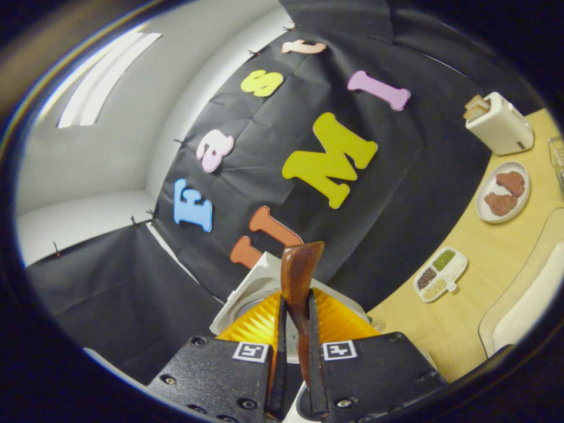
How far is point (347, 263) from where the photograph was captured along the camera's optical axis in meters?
0.68

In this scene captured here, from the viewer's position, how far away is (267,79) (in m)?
0.79

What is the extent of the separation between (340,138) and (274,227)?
492 mm

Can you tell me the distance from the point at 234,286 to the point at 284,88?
1.10 m

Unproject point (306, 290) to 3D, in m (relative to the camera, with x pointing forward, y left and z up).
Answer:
(0.115, -0.016, -0.060)

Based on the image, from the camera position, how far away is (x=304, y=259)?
11.5 cm

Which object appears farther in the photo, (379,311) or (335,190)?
(335,190)

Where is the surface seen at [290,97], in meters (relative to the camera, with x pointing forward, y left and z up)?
(0.745, -0.031, 0.613)

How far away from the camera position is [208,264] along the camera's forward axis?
33.72 inches

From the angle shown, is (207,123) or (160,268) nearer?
(160,268)

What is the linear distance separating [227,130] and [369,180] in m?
0.74

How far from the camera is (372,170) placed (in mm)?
676

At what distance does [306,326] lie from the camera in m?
0.11

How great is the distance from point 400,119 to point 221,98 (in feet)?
3.21

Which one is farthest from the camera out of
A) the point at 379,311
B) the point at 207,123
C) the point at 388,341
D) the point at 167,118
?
the point at 167,118

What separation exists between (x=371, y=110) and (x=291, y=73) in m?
0.49

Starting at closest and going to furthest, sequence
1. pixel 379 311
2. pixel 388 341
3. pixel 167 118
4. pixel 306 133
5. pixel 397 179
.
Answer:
1. pixel 388 341
2. pixel 379 311
3. pixel 397 179
4. pixel 306 133
5. pixel 167 118

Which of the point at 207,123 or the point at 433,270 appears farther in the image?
the point at 207,123

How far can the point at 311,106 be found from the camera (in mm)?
711

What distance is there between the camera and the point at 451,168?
514 millimetres

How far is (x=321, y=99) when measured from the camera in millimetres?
691

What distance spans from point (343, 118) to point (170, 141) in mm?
1583

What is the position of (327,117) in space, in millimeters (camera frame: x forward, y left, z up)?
(702, -188, 458)
